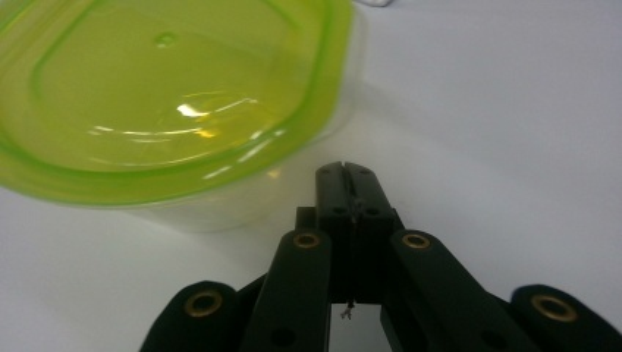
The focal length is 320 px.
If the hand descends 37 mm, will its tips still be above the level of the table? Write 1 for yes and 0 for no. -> 0
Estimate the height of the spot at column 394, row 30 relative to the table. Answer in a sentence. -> It's 0 mm up.
